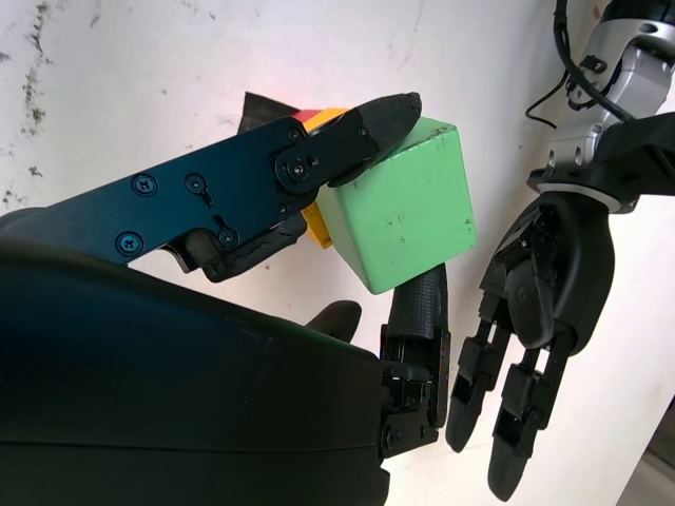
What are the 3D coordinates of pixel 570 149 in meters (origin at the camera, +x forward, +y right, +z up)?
(0.304, 0.165, 0.078)

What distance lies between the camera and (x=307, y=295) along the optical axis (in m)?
0.324

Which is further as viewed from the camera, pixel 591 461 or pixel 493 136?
pixel 591 461

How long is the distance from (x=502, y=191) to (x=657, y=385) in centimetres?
48.2

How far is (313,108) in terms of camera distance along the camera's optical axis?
0.902 feet

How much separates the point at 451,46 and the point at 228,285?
236 millimetres

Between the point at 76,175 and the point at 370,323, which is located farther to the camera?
the point at 370,323

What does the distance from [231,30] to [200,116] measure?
0.174 ft

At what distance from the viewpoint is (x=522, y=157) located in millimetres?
361

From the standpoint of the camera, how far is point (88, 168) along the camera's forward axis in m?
0.237

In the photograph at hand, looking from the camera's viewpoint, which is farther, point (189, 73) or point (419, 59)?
point (419, 59)

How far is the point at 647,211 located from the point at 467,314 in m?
0.248

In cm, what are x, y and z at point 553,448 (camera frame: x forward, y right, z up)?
(55.8, 28.1, -26.4)

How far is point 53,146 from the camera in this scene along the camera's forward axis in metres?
0.227

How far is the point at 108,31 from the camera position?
218mm

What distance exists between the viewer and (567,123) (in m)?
0.311

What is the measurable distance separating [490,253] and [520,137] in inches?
4.13

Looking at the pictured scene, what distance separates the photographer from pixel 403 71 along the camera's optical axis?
0.291 m

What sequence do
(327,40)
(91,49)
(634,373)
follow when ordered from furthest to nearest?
(634,373) → (327,40) → (91,49)

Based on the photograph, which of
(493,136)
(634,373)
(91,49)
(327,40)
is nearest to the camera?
(91,49)

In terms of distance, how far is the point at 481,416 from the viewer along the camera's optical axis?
466mm

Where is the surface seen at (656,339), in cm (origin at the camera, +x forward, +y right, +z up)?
(56.3, 42.5, -11.8)

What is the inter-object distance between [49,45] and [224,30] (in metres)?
0.090
